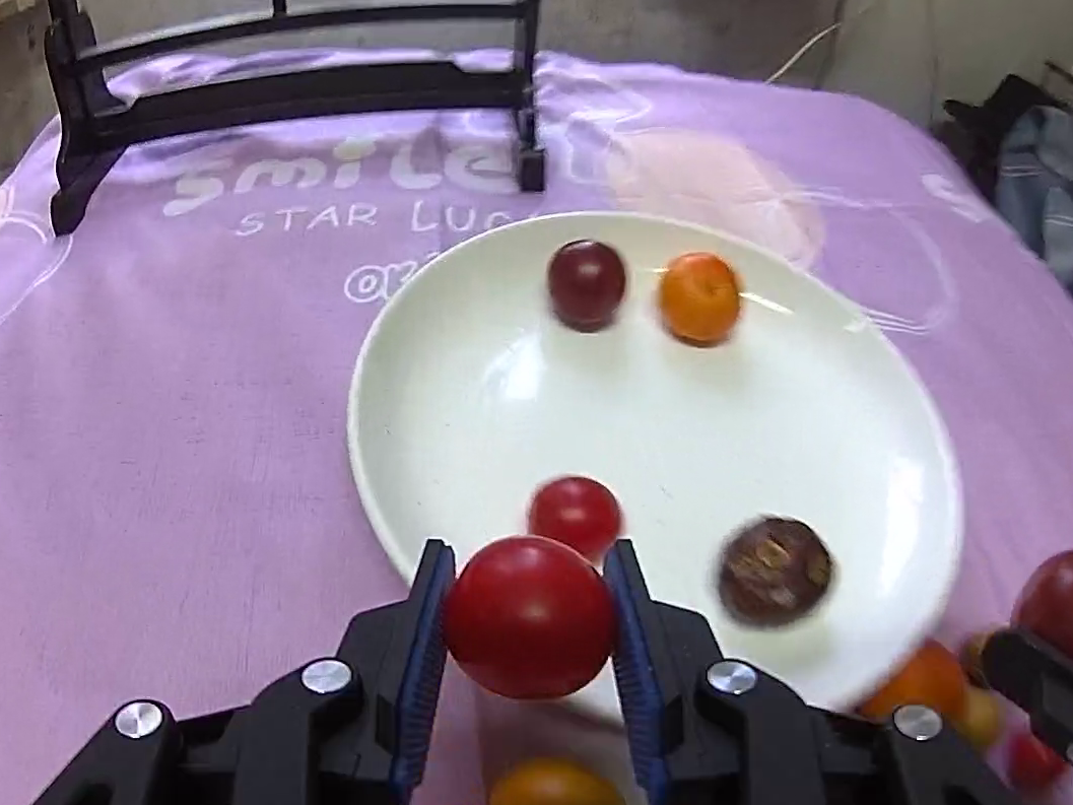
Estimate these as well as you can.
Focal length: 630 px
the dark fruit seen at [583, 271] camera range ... 28 centimetres
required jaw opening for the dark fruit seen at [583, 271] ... 4 centimetres
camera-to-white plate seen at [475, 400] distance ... 26 centimetres
